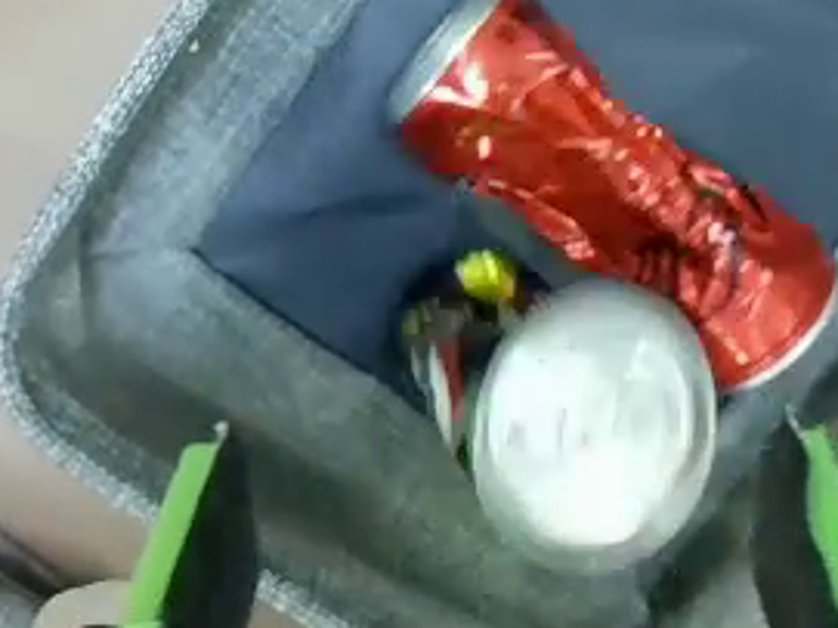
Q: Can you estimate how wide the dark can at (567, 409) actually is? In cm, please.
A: approximately 5.3 cm
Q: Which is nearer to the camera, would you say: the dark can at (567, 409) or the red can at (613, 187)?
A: the dark can
